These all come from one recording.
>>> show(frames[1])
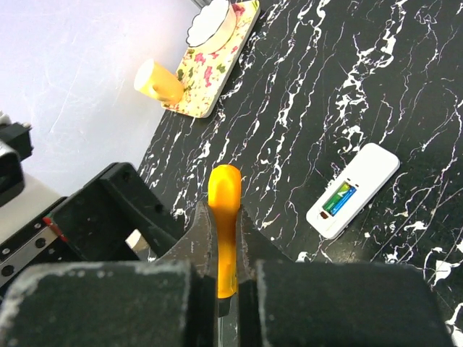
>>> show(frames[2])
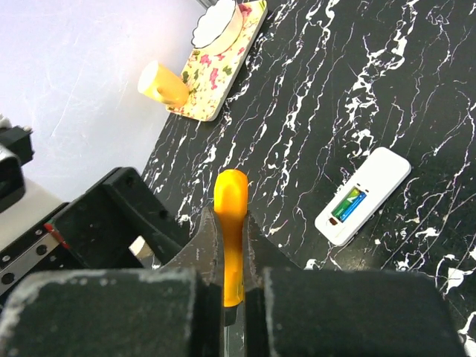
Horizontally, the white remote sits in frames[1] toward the right.
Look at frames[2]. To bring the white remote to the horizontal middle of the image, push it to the left.
